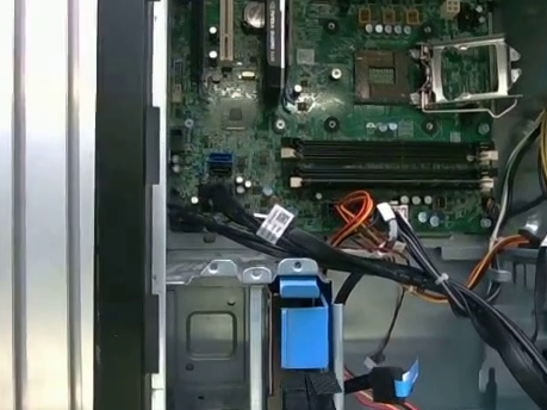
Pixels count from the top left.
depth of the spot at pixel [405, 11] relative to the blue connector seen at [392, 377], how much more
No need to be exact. 7 inches
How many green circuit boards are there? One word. One
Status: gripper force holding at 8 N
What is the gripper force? 8 N
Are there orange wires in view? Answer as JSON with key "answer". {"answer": "yes"}
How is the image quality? The image is well lit but somewhat soft and grainy.
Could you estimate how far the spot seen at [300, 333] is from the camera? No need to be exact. 8 inches
